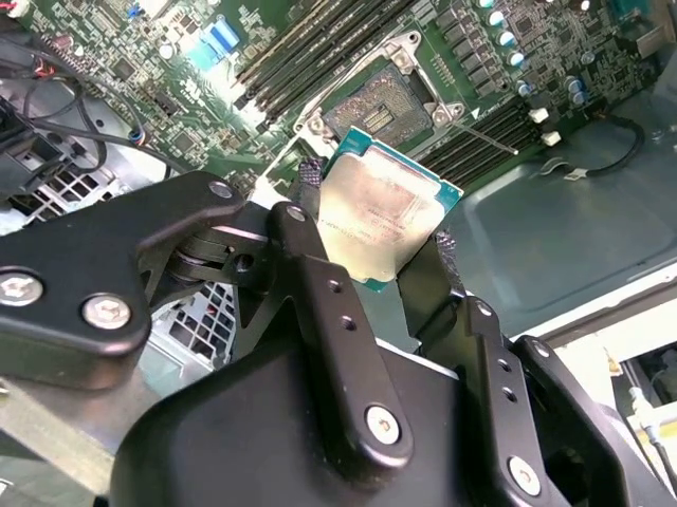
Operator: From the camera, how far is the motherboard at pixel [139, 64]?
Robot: 0.274 metres.
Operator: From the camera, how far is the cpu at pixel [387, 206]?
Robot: 0.142 metres.
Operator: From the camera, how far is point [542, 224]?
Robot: 0.259 metres.
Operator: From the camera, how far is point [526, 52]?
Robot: 0.263 metres.
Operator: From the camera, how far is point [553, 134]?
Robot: 0.275 metres.
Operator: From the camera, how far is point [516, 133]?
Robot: 0.291 metres.
